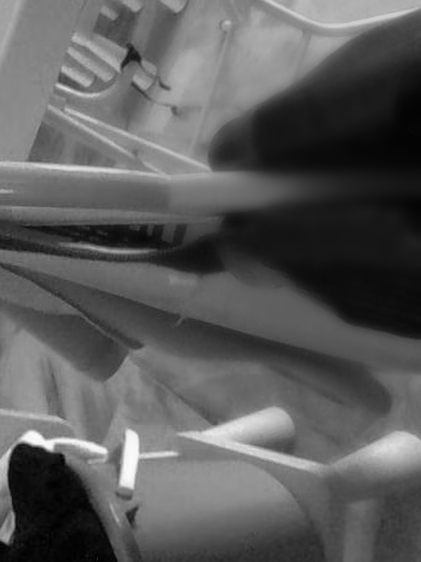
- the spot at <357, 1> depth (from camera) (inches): 38.8
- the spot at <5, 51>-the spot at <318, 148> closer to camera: spot at <318, 148>
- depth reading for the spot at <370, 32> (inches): 2.3
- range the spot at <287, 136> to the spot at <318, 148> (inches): 0.2
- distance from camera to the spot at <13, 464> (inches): 17.2
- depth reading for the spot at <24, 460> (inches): 17.1
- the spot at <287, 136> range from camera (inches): 2.6
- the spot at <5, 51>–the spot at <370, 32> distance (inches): 13.4
